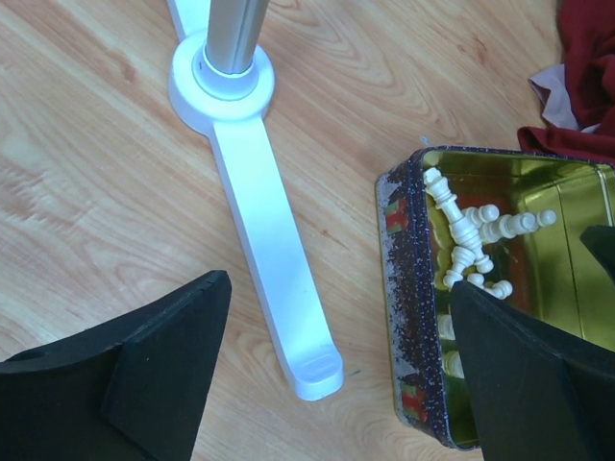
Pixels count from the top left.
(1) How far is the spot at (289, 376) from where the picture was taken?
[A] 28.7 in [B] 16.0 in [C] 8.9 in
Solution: C
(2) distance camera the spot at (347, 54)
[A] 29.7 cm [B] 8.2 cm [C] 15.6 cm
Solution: A
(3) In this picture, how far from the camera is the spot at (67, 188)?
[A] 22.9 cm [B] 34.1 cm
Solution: A
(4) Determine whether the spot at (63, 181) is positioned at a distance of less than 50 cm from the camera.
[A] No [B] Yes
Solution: B
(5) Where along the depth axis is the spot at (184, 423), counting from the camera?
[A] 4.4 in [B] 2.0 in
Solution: A
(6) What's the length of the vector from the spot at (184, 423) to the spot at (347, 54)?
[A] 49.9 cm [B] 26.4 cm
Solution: B
